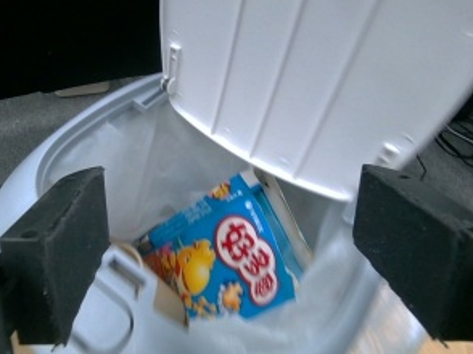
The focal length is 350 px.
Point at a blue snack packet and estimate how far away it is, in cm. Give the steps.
Location: (222, 264)
Edge pixels: (192, 206), (261, 313)
Span in pixels = √((261 - 192)² + (313 - 206)²) = 127 px
Physical span ≈ 10.5 cm
Distance from the camera = focal length × physical span / span in pixels = 350 × 10.5 / 127 = 28.9 cm
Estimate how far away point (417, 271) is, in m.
0.075
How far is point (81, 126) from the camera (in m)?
0.219
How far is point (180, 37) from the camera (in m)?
0.229
